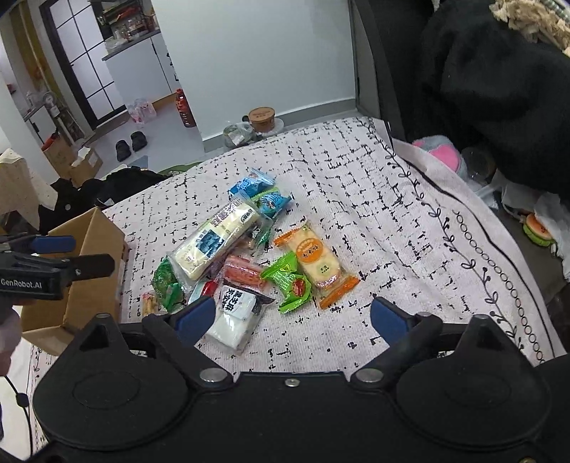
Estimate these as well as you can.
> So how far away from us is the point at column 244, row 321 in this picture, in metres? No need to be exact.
0.26 metres
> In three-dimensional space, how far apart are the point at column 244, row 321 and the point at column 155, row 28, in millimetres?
2624 millimetres
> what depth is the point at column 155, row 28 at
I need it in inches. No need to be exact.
63 inches
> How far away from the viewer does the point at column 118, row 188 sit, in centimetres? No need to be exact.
99 centimetres
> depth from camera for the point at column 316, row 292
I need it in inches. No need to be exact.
11 inches
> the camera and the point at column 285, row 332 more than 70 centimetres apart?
no
